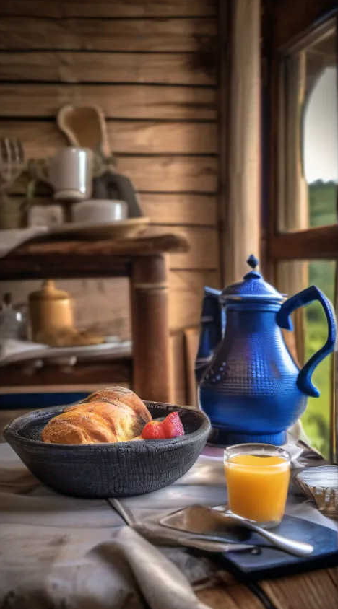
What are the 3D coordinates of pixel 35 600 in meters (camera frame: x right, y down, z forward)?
(-0.11, 0.24, 0.46)

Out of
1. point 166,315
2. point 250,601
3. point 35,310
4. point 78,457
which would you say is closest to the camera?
point 250,601

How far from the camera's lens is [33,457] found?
2.03 feet

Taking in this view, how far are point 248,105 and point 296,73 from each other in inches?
8.2

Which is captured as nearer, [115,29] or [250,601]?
[250,601]

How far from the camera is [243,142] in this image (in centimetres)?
219

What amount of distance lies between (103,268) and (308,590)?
4.75ft

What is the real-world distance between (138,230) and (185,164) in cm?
51

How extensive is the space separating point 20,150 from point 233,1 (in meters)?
0.98

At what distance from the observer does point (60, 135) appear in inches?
91.9

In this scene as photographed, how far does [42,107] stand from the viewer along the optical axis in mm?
2333

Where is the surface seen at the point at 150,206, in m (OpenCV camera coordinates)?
(-0.08, -0.41, 2.39)

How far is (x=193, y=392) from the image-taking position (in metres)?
2.36

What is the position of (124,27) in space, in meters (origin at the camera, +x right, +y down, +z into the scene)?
(-0.18, -1.13, 2.34)

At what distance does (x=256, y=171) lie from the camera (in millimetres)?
2215

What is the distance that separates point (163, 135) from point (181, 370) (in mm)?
984

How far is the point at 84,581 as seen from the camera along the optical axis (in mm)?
470

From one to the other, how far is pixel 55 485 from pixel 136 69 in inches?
81.9

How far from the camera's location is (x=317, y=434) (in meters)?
2.28

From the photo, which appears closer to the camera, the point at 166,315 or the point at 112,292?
the point at 166,315

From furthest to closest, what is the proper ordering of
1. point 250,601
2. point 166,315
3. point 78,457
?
point 166,315, point 78,457, point 250,601

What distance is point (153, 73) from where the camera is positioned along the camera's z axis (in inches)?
93.2

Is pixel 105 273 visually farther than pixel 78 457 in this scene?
Yes
